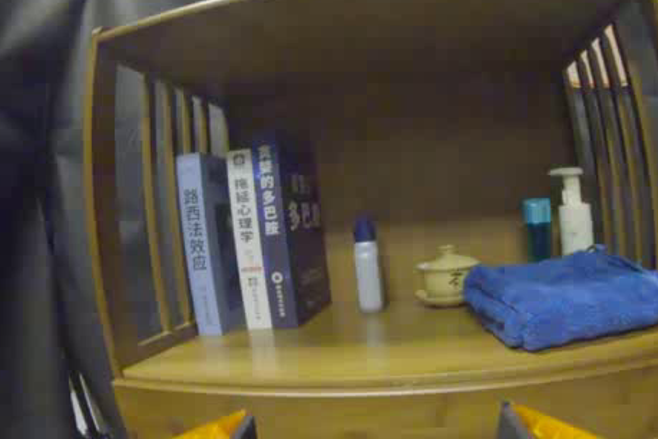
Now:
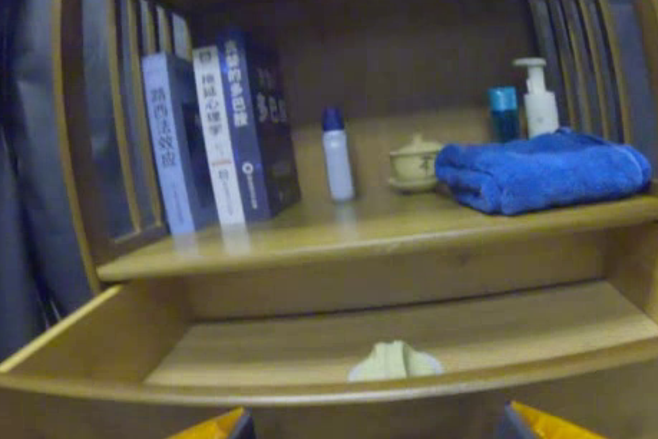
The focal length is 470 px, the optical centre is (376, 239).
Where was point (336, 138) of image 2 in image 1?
[367, 249]
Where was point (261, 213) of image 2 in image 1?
[289, 321]
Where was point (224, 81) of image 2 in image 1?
[257, 187]
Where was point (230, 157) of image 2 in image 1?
[260, 264]
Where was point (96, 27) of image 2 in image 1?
[130, 118]
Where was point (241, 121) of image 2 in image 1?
[272, 229]
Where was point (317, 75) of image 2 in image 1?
[353, 175]
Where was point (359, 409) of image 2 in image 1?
moved
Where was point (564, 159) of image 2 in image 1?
[591, 293]
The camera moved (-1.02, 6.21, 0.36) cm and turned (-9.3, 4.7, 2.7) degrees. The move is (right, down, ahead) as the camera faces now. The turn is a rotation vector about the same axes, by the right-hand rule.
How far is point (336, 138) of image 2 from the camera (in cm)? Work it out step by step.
Same point in image 1: (367, 249)
Lens distortion: too large to triangulate
Estimated depth ~ 58.9 cm
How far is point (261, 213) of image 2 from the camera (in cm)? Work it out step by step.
Same point in image 1: (289, 321)
Lens distortion: too large to triangulate
Estimated depth ~ 55.3 cm
